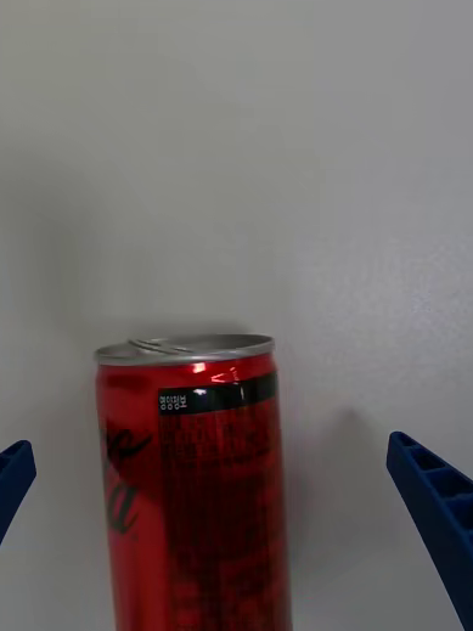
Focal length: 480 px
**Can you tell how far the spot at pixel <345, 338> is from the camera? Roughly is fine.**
6 in

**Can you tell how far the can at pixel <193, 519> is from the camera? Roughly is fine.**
5 in

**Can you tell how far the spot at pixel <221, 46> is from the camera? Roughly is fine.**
6 in

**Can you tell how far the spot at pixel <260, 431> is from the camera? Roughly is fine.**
5 in

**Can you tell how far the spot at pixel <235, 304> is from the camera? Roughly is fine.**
6 in

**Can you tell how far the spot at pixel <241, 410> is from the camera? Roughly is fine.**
5 in

